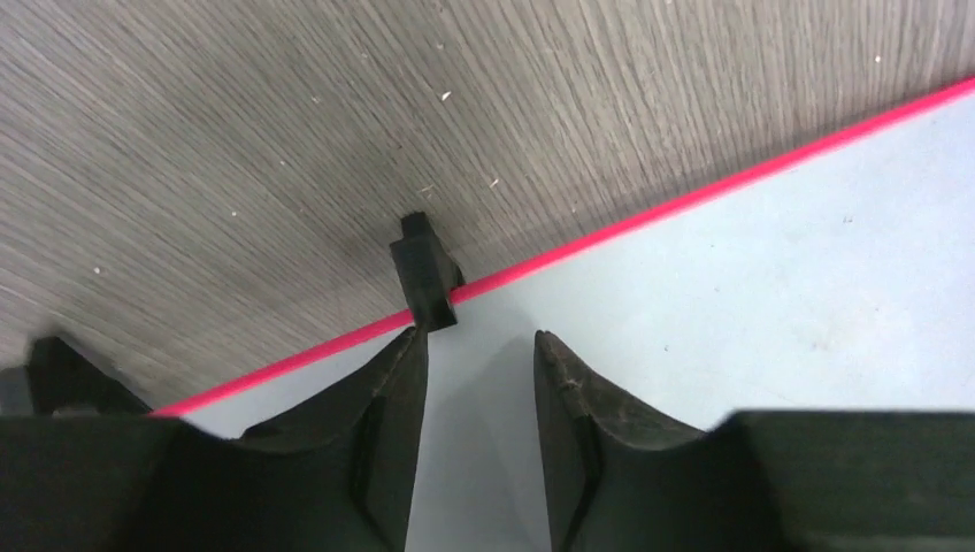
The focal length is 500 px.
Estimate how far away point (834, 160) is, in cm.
18.5
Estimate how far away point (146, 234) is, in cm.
16.0
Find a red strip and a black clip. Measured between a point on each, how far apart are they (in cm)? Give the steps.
Red strip: pixel (875, 125), depth ≈ 17.8 cm
Black clip: pixel (428, 270), depth ≈ 16.6 cm
Gap across the image ≈ 16.9 cm
Depth gap = 17.8 − 16.6 = 1.2 cm
Distance = √(gap across the image² + depth gap²) = √(16.9² + 1.2²) = 16.9 cm
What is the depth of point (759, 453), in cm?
3.3
